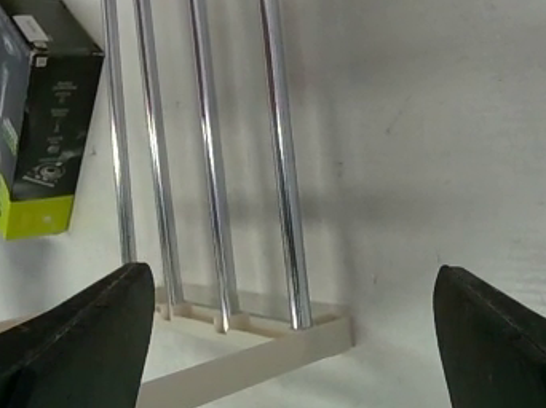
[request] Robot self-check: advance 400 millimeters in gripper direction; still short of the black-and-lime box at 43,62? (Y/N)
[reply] N
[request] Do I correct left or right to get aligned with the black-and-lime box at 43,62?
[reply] Left
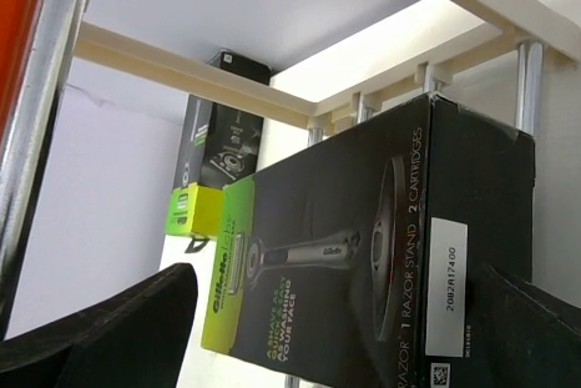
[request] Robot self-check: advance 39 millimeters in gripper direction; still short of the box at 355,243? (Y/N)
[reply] N
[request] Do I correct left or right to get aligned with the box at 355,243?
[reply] Right
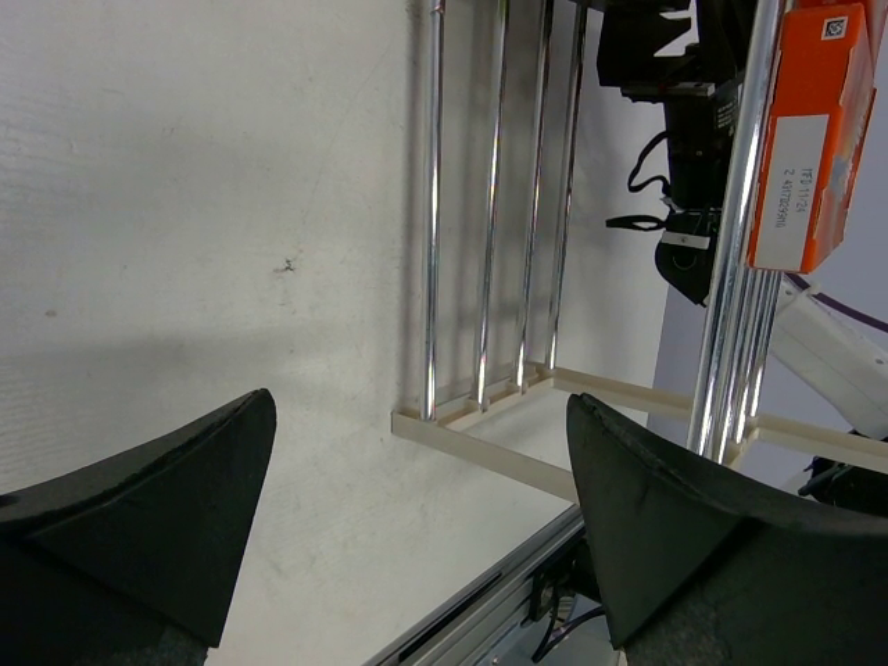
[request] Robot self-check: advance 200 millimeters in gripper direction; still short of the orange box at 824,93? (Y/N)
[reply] N
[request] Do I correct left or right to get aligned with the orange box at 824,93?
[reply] Right
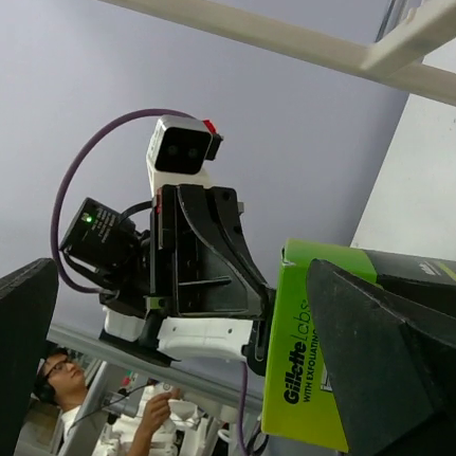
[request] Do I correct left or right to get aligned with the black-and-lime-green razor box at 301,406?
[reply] Right
